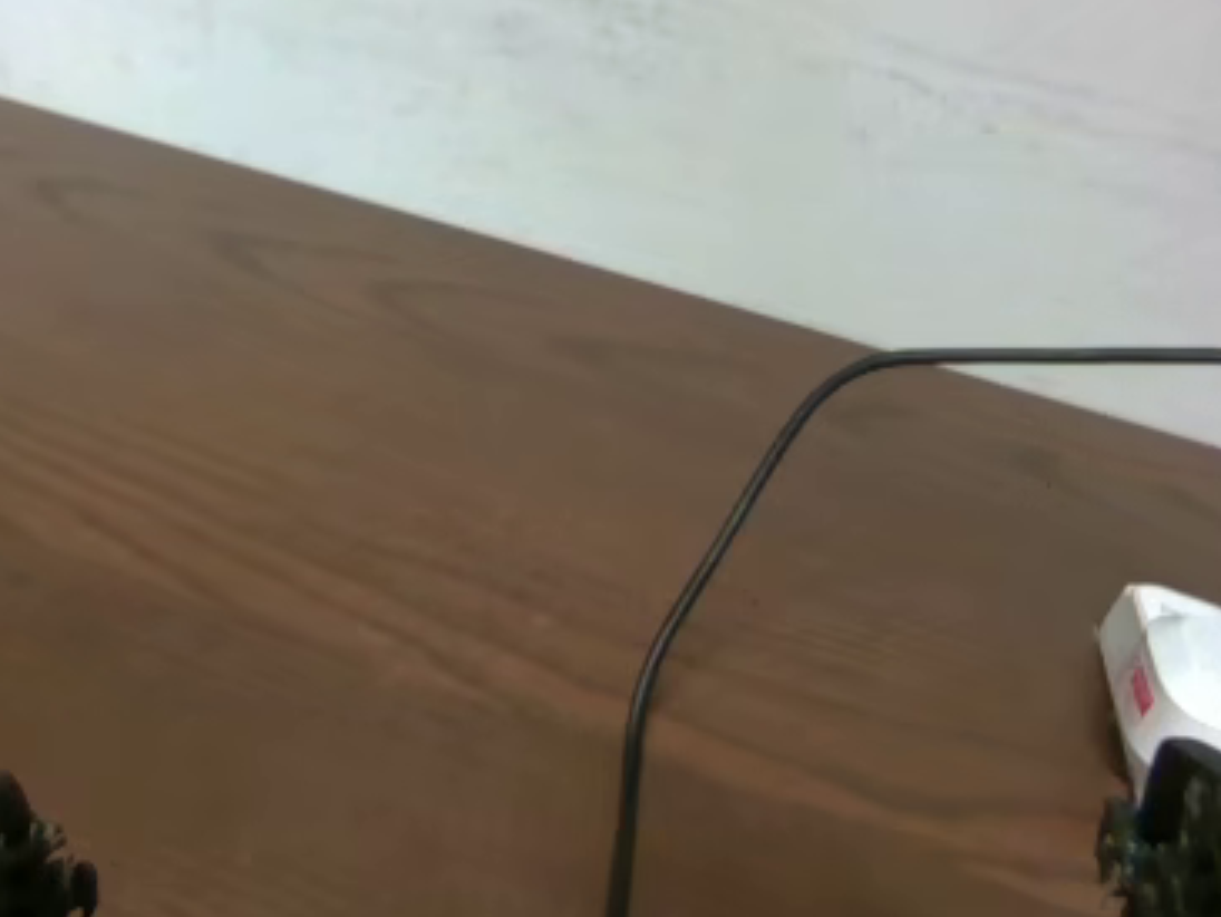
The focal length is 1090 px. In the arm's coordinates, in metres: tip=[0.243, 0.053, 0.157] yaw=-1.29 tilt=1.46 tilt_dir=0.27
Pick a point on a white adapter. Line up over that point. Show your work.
White adapter: pixel (1209, 684)
Spot straight below the gripper: below the image
Offset right in the image ~ 0.207 m
Offset up in the image ~ 0.176 m
Image right, in the arm's axes = (cos(yaw), sin(yaw)) = (cos(-1.29), sin(-1.29)) = (0.277, -0.961)
Image up, in the arm's axes = (-sin(yaw), cos(yaw)) = (0.961, 0.277)
Move = offset right * image right + offset up * image up = 0.207 * (0.277, -0.961) + 0.176 * (0.961, 0.277) = (0.226, -0.150) m
Goal = tip + move = (0.243, 0.053) + (0.226, -0.150) = (0.469, -0.097) m
Length of the move = sqrt(0.226**2 + (-0.150)**2) = 0.271 m
Lined up before moving (within 0.02 m)? 0.271 >= 0.02, so no
